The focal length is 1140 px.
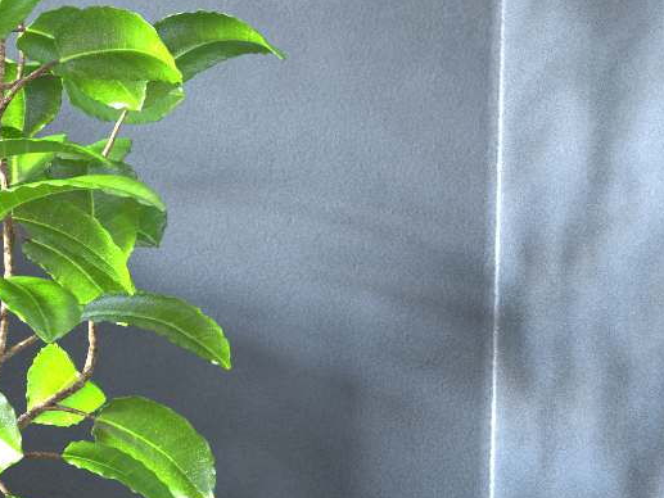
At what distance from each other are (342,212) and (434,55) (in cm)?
41

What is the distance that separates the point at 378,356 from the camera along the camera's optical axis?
89.6 inches

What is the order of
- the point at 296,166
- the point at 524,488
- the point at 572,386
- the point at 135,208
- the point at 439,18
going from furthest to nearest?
the point at 439,18
the point at 296,166
the point at 524,488
the point at 572,386
the point at 135,208

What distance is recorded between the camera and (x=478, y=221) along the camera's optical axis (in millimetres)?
2402

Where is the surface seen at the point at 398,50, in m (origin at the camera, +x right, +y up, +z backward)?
(0.14, 0.42, -2.43)

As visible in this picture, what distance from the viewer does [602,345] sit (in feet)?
6.38

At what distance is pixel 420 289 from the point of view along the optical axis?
2334mm

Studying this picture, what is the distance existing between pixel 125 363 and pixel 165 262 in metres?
0.21

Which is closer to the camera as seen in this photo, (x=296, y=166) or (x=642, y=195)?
(x=642, y=195)

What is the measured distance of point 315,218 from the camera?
2.30 metres

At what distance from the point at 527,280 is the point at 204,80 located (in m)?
0.76

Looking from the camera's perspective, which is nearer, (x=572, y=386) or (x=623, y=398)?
(x=623, y=398)

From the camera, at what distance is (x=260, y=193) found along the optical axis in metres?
2.27

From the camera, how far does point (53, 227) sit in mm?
1303

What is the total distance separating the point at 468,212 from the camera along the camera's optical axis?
2.40 meters

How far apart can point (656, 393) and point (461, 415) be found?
0.60m

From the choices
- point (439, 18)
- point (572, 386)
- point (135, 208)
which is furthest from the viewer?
point (439, 18)

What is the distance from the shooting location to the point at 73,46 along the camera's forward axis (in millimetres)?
1368

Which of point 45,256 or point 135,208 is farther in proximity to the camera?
point 135,208

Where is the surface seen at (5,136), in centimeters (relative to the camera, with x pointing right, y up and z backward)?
(-45, 15, -156)

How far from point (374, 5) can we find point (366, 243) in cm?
52

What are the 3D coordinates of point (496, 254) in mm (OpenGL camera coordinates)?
(343, -12, -2393)

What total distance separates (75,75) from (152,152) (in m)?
0.60
